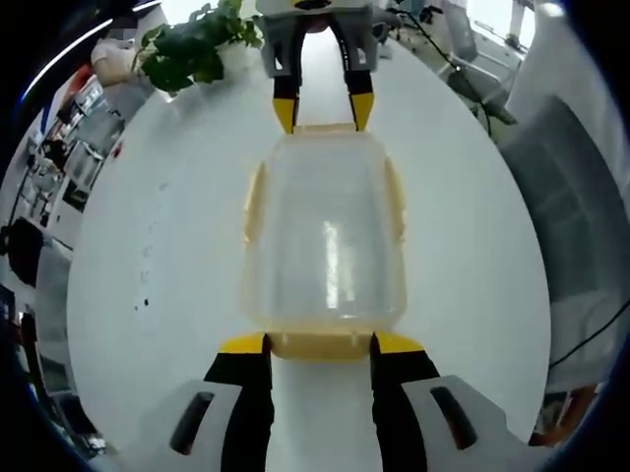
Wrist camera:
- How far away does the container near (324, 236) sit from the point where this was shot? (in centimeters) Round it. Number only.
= 21
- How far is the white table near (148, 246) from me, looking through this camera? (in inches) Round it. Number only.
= 10
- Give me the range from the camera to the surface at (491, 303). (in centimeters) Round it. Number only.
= 17
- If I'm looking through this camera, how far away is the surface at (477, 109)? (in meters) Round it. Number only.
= 0.79
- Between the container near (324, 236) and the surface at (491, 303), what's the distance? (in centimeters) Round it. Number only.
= 21
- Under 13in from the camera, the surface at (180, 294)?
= yes
